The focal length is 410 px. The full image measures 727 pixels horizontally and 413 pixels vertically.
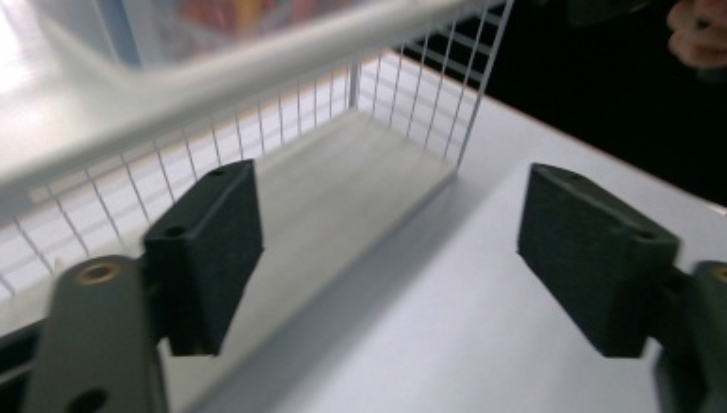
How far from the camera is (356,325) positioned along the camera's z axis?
0.31 meters

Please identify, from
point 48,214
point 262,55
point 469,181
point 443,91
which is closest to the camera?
point 262,55

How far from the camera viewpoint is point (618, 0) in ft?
0.64

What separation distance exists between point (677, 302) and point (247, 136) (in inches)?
17.24

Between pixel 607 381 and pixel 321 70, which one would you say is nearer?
pixel 321 70

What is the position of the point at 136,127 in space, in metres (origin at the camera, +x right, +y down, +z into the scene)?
(-0.076, -0.026, 0.136)

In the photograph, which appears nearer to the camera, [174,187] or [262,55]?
[262,55]

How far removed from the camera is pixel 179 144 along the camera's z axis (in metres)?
0.44

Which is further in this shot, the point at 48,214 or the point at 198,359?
the point at 48,214

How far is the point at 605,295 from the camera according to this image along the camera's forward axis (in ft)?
0.26

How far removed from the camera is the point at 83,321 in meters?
0.06

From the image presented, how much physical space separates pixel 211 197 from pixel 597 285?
0.08 metres

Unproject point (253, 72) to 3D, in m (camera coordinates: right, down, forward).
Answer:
(-0.045, -0.055, 0.165)

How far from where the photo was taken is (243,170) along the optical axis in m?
0.10

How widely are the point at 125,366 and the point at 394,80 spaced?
548mm

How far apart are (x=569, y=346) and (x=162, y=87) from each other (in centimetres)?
32.9

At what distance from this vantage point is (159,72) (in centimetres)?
15.1

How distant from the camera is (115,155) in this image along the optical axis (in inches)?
5.29

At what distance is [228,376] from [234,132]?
0.920 feet

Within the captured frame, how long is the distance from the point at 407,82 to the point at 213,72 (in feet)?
1.44

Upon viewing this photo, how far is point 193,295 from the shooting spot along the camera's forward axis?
0.08 metres

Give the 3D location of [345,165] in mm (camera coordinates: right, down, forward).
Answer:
(-18, -43, 422)

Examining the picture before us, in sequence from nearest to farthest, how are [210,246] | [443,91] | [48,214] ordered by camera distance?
[210,246] → [48,214] → [443,91]
